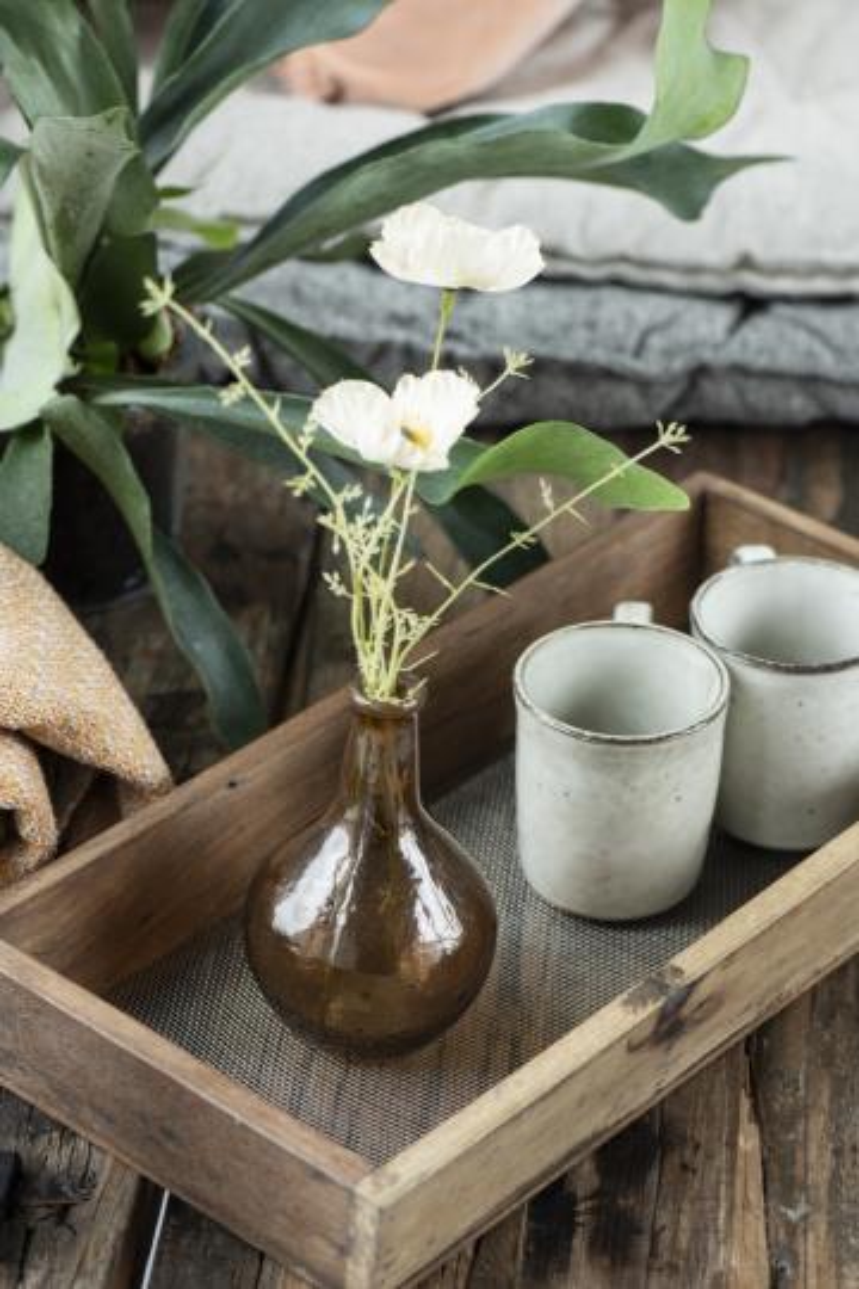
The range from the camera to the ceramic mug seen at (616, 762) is 1.28 m.
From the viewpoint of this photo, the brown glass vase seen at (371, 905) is 1.22 m away.
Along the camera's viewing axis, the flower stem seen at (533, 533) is 1.31 m out.
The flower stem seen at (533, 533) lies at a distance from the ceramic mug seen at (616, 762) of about 0.10 m.
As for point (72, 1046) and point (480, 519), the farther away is point (480, 519).
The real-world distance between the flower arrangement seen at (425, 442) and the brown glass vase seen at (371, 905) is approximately 0.18 m.
